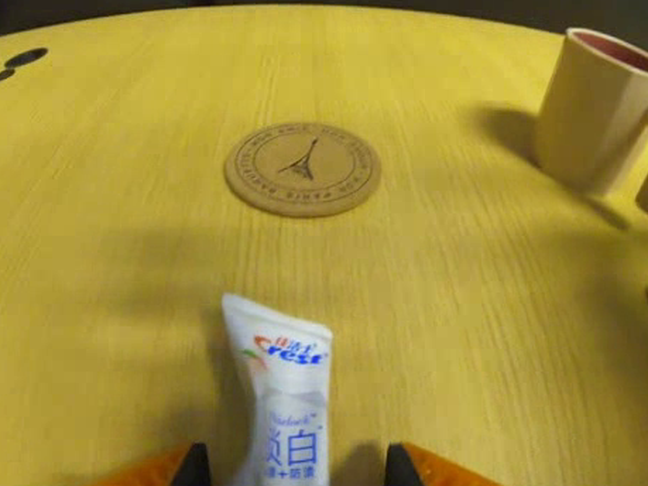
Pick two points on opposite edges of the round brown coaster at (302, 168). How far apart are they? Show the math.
Physical size: about 9.0 cm
Edge pixels: (225, 170), (379, 170)
Apparent size = 379 - 225 = 154 px
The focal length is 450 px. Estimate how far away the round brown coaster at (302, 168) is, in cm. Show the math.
Depth = focal length * physical size / apparent size = 450 * 9.0 / 154 = 26.3 cm
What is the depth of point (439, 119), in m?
0.30
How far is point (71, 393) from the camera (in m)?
0.16
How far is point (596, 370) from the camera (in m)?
0.17
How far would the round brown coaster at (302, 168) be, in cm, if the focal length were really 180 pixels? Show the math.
Depth = focal length * physical size / apparent size = 180 * 9.0 / 154 = 10.5 cm
